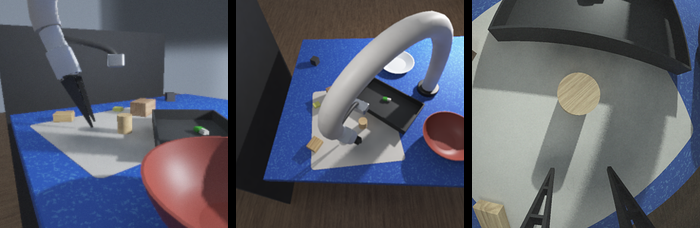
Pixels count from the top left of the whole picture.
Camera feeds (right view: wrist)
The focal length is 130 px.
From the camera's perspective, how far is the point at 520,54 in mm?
129

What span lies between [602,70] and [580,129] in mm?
69

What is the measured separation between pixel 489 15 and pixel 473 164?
8.33 inches

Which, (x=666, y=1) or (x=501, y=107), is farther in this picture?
(x=666, y=1)

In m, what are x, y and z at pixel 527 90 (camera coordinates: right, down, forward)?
(-0.062, -0.025, 0.131)

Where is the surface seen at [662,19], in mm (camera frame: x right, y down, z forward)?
(134, -156, 161)

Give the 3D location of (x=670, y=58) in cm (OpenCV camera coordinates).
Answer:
(10.2, -6.4, 12.8)

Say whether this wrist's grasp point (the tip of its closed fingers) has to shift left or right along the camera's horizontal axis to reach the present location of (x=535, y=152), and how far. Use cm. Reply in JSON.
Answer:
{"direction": "left", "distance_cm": 5.0}

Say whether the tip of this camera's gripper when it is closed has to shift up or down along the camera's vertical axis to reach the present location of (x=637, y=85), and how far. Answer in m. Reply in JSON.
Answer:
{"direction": "up", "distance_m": 0.086}

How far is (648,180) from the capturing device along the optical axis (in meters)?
0.154

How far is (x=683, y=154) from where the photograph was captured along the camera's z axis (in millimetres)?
167

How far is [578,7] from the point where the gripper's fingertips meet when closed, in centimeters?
19.4

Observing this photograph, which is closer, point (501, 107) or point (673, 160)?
point (501, 107)

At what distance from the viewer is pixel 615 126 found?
0.479ft

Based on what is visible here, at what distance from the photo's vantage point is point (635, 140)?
0.493ft

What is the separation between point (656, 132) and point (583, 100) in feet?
0.378

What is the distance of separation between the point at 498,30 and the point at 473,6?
132 millimetres

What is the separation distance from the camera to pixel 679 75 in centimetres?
16.6

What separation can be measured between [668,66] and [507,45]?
0.206 metres

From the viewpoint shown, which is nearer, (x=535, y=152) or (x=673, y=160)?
(x=535, y=152)

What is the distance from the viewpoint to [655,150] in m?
0.156

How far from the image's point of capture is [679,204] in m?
1.132

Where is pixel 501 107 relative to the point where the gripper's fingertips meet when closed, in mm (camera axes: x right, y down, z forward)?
(-89, -60, 7)

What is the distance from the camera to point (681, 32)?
14.1cm
